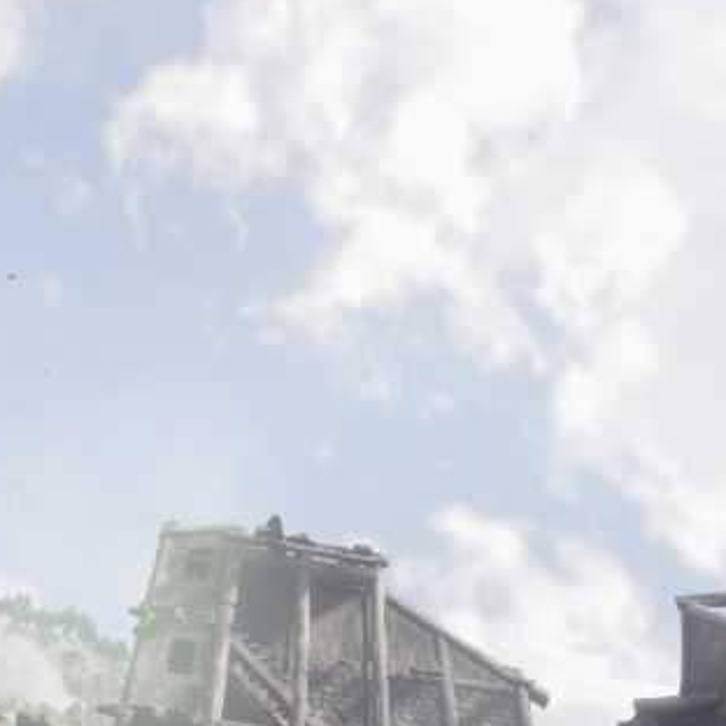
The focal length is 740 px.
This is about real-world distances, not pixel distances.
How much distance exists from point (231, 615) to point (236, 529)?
9.32 ft

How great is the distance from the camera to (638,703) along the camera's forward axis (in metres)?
22.0

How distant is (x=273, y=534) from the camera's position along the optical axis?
22.8m

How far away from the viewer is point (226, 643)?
20489 millimetres

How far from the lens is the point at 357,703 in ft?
73.7

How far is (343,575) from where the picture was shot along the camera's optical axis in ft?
74.6

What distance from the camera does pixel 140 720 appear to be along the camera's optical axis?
19.7 m

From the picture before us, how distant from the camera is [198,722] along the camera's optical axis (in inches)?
740

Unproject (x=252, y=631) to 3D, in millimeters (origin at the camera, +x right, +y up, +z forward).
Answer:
(-3698, -8705, 23117)

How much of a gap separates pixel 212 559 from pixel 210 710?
4.50 metres

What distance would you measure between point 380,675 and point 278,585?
494 cm

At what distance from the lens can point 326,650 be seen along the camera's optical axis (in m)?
23.3

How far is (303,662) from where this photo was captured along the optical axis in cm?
2066

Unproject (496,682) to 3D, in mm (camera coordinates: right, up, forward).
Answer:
(3971, -10273, 23952)

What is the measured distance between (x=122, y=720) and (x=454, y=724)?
9990mm

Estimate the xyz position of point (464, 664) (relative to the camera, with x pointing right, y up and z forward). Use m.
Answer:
(3.00, -9.83, 24.19)
